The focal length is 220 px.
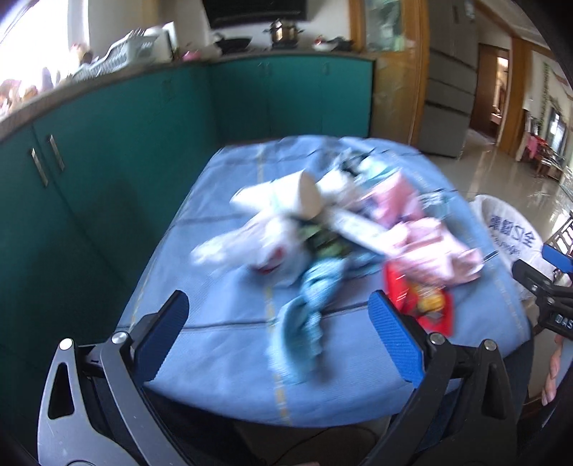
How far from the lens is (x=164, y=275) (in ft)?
0.83

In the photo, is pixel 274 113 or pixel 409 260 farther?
pixel 274 113

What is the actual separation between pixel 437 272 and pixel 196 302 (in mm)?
247

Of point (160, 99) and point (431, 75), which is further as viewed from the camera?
point (431, 75)

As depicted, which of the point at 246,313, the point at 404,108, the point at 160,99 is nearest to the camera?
the point at 246,313

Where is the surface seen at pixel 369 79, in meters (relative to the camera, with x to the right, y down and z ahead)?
(0.741, -1.217, 1.357)

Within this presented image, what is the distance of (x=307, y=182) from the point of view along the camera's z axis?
9.56 inches

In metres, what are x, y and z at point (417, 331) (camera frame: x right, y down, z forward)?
(0.058, 0.042, 0.070)

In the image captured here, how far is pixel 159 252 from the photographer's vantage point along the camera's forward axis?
282 millimetres

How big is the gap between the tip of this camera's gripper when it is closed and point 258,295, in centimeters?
10.4

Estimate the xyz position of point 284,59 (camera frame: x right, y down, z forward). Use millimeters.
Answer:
(49, -1274, 1280)

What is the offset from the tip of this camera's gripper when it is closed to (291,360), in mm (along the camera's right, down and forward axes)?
(12, 74, 32)

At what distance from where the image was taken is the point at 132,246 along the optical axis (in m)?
0.61

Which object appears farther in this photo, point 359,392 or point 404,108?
point 404,108

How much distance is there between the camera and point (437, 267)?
0.16 m

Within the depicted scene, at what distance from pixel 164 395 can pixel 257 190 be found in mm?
261

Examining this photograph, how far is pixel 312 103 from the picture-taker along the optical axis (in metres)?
1.53

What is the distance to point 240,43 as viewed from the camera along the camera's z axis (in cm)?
129.6

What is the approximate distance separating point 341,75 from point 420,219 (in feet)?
5.49

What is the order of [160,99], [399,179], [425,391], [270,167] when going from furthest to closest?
[160,99]
[270,167]
[399,179]
[425,391]

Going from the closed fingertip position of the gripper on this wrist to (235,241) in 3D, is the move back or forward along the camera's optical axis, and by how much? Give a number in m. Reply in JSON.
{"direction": "forward", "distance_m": 0.078}

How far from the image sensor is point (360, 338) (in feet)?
0.60

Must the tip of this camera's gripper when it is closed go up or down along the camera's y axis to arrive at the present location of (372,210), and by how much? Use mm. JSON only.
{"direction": "up", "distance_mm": 60}

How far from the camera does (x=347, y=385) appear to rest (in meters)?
0.15

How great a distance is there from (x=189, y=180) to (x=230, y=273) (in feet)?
3.34

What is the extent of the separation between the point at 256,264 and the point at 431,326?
19.2 centimetres

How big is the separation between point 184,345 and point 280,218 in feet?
0.55
